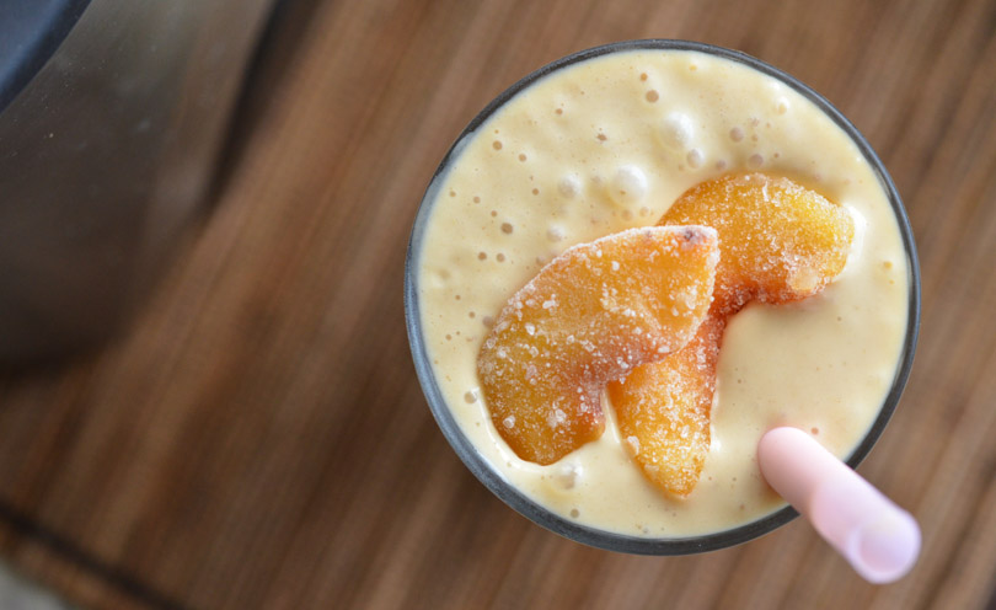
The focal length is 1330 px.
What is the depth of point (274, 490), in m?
0.256
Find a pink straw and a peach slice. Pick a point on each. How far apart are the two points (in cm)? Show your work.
Pink straw: at (840, 506), depth ≈ 18.3 cm
Peach slice: at (749, 269), depth ≈ 20.5 cm
Difference in the image plane ≈ 3.4 cm
Depth difference = 20.5 − 18.3 = 2.2 cm
Distance = √(difference in the image plane² + depth difference²) = √(3.4² + 2.2²) = 4.0 cm
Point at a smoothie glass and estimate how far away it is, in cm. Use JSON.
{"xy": [493, 471], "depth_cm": 21.5}
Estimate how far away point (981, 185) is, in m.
0.253
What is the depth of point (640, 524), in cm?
21.4
